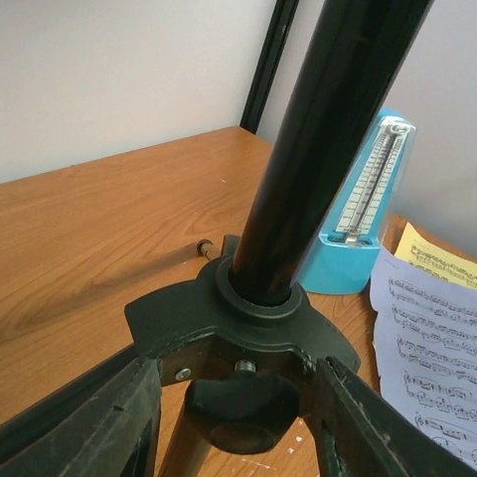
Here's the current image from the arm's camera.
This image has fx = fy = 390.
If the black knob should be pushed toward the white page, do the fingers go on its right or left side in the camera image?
left
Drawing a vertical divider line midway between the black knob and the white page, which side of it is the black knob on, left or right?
left
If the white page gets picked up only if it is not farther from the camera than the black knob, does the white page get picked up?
no
